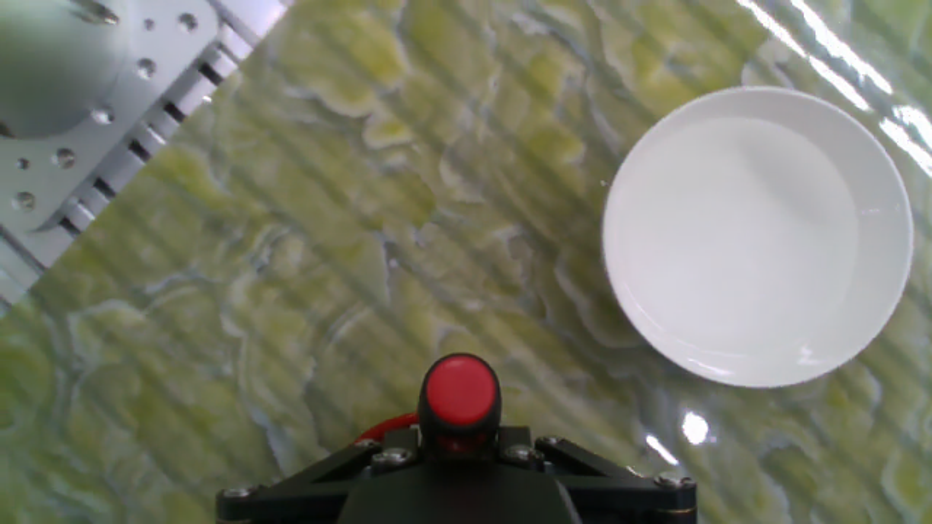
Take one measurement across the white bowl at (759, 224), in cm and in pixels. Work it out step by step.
True span ~ 18.0 cm
Edges: (757, 88), (757, 386)
Apparent span = 386 - 88 = 298 px
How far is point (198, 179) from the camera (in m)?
0.499
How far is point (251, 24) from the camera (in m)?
0.495
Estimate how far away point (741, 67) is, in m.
0.475
